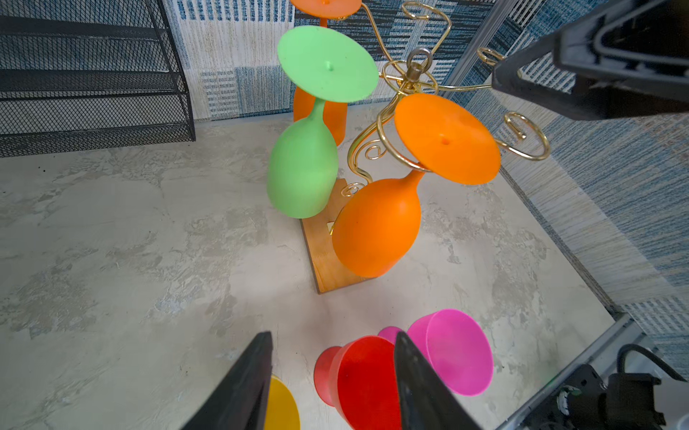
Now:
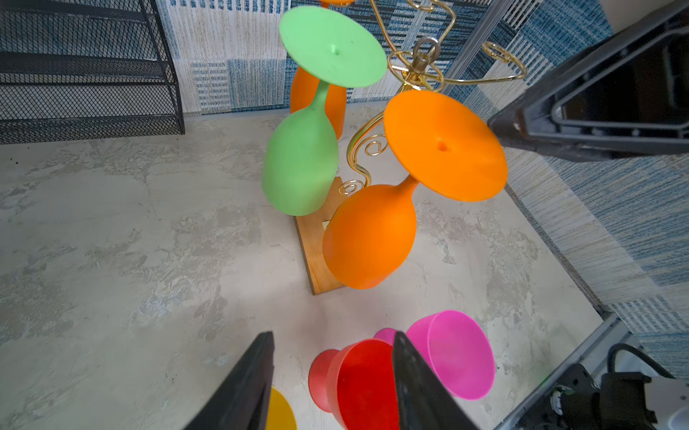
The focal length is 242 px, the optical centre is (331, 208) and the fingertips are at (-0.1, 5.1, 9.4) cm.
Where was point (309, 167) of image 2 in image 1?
[311, 173]
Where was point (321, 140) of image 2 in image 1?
[321, 147]
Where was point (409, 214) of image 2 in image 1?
[414, 206]
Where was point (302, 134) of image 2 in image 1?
[303, 142]
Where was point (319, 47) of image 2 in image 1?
[314, 65]
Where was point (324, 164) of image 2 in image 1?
[324, 170]
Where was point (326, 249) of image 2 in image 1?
[330, 248]
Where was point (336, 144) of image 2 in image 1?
[336, 151]
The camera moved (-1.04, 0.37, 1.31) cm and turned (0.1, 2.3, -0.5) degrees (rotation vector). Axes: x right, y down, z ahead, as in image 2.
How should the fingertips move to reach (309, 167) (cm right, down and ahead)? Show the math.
Same point in image 1: (311, 173)
Lens distortion: small
Corrected for the turn = (311, 173) rotated by (-0.1, -2.3, 0.5) degrees = (301, 173)
Shift in x = 301 - 309 = -8 px, too small to triangulate
Depth ~ 22.7 cm
Right of the camera ~ -2.0 cm
Down from the camera ~ -3.5 cm
From the fingertips = (right, down, depth) - fingertips = (-2.0, -3.5, 22.7) - (-0.1, 5.1, 9.4) = (-1.9, -8.6, 13.3) cm
Would closing now pinch that exact spot? no
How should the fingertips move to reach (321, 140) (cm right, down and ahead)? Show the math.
Same point in image 1: (321, 147)
Lens distortion: small
Corrected for the turn = (321, 147) rotated by (-0.1, -2.3, 0.5) degrees = (312, 147)
Shift in x = 312 - 321 = -9 px, too small to triangulate
Depth ~ 21.9 cm
Right of the camera ~ -0.8 cm
Down from the camera ~ -5.7 cm
From the fingertips = (right, down, depth) - fingertips = (-0.8, -5.7, 21.9) - (-0.1, 5.1, 9.4) = (-0.7, -10.8, 12.5) cm
Would closing now pinch that exact spot? no
